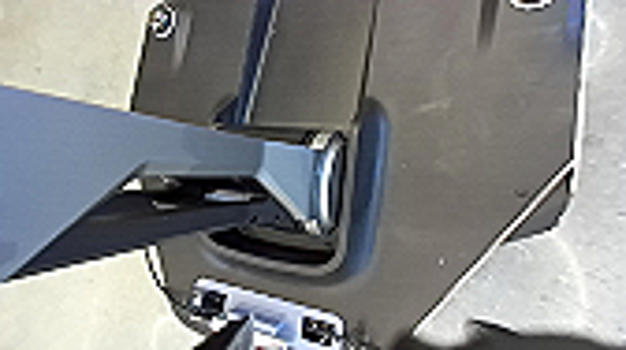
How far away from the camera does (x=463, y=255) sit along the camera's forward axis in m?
0.351

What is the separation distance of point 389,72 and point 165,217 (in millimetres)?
313

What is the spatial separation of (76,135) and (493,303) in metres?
0.701

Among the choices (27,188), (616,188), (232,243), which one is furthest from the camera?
(616,188)

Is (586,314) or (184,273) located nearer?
(184,273)

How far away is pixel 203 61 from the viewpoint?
0.532 metres

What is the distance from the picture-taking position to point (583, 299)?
1.880 feet

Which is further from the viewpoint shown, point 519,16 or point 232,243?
point 232,243

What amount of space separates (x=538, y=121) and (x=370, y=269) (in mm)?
237

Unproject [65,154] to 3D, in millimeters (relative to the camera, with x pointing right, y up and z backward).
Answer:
(-97, 8, -132)

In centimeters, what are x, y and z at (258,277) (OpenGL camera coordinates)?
(-7.1, -13.7, -44.9)

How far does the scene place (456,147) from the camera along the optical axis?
1.217 feet

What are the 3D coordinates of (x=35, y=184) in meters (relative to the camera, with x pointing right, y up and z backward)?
(-0.102, -0.003, -0.124)

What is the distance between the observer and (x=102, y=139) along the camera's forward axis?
0.479ft

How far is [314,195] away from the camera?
0.330m

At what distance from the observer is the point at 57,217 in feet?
0.437

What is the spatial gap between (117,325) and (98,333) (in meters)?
0.081

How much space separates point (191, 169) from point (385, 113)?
0.264 meters

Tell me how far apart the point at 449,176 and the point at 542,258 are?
1.229 feet

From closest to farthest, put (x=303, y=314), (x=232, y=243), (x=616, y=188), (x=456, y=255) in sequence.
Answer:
1. (x=456, y=255)
2. (x=303, y=314)
3. (x=232, y=243)
4. (x=616, y=188)

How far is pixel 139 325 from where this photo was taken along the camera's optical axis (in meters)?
0.935

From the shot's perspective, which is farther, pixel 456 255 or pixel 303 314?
pixel 303 314

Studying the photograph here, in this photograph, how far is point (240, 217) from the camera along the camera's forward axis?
27.1 centimetres
